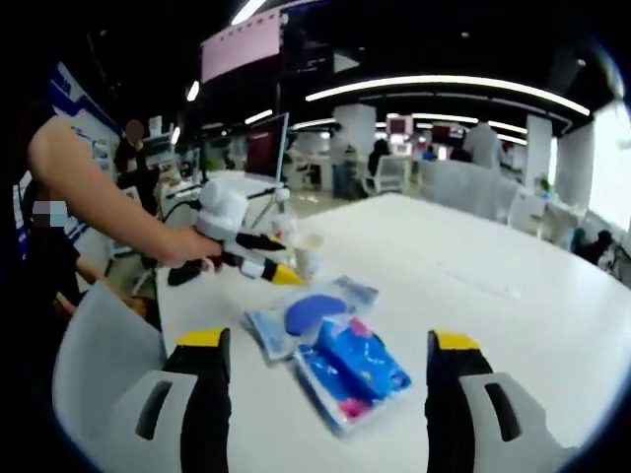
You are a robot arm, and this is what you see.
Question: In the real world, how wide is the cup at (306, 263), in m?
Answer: 0.049

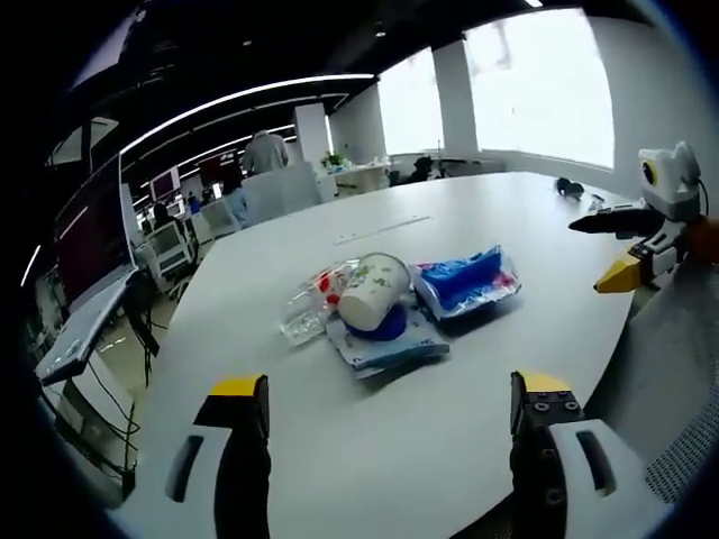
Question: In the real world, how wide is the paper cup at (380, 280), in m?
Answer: 0.056

